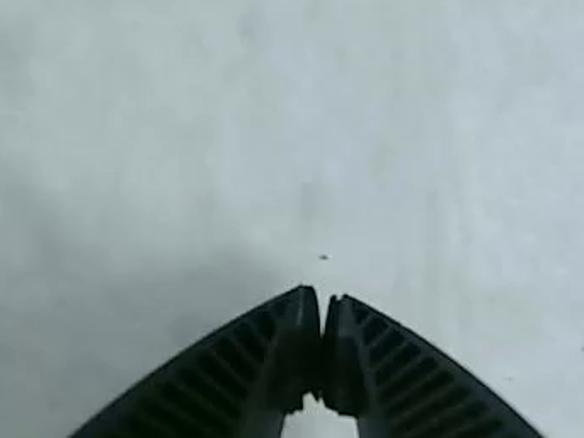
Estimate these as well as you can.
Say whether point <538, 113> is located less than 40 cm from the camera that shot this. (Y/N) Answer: Y.
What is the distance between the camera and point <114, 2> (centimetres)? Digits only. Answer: 14
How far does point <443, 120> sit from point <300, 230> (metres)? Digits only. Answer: 0.04
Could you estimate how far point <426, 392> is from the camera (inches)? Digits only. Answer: 4
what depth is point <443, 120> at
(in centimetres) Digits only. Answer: 15
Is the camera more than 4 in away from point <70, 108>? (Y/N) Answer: Y.
